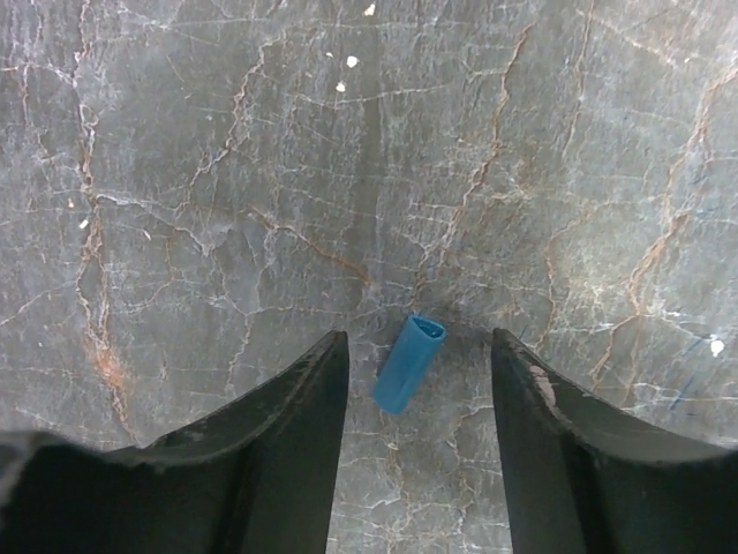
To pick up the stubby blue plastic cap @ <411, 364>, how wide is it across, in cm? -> 1.3 centimetres
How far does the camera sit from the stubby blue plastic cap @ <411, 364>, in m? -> 0.153 metres
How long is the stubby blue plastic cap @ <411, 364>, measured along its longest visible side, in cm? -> 3.4 centimetres
